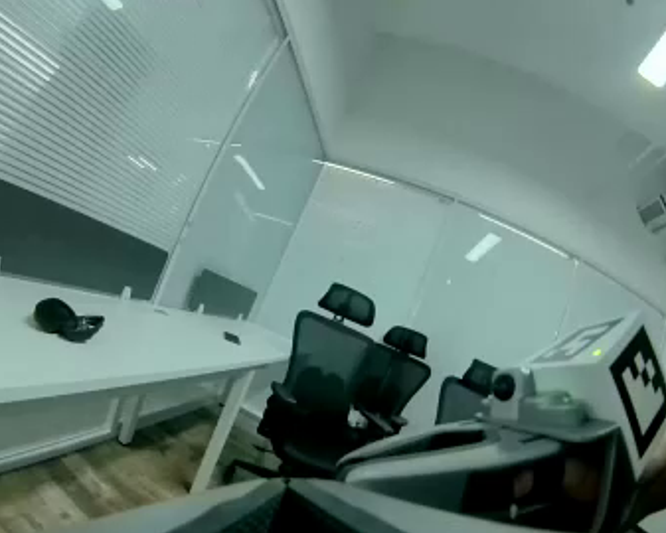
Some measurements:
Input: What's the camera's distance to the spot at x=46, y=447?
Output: 27.5in
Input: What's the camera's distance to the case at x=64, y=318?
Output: 17.0in
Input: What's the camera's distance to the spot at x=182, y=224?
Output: 48.6in
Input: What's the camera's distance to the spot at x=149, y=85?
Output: 34.3in
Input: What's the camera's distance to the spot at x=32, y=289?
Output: 21.9in
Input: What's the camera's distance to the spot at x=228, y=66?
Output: 47.6in
